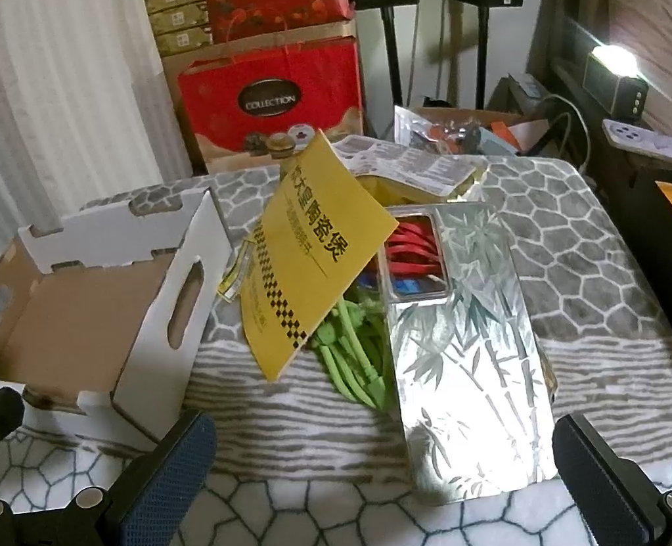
[request] Give the pixel coordinates of a silver bamboo-print box. (Use 'none' if it's out of view.)
[reply] (468, 346)
[request] What's the distance to the yellow booklet from the camera position? (Use 'none' if it's out of view.)
[reply] It's roughly 21.9 centimetres from the lens.
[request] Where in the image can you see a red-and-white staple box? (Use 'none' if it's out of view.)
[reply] none
